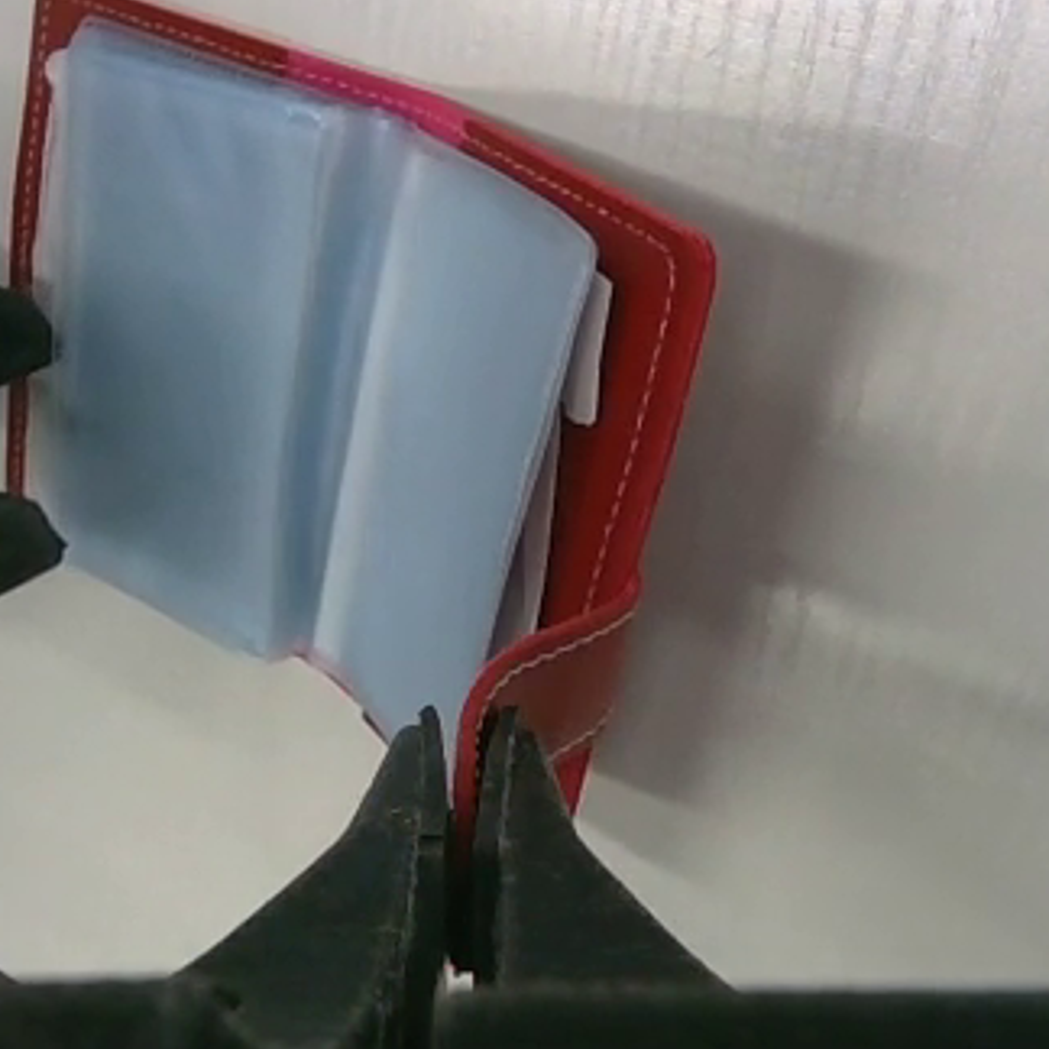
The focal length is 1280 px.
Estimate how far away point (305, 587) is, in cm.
21.8
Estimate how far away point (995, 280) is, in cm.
16.0
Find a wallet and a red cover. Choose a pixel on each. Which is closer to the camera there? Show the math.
Wallet: pixel (351, 412), depth ≈ 20.2 cm
Red cover: pixel (561, 671), depth ≈ 14.9 cm
Depths: 14.9 < 20.2
Closer: red cover
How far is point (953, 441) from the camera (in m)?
0.169
